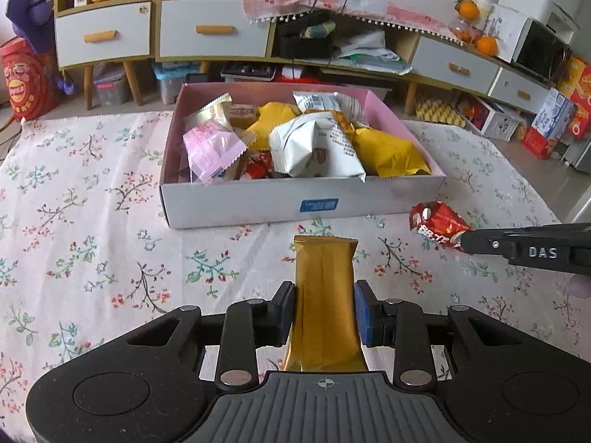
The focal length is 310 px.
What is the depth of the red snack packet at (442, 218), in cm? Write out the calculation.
True size ≈ 3.1 cm
Edges: (431, 239), (449, 206)
Size in pixels = sqrt((449 - 431)^2 + (239 - 206)^2) = 38 px
Depth = focal length * true size / size in pixels = 310 * 3.1 / 38 = 25.3 cm
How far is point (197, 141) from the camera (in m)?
0.208
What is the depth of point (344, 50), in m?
0.978
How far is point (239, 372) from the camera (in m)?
0.062
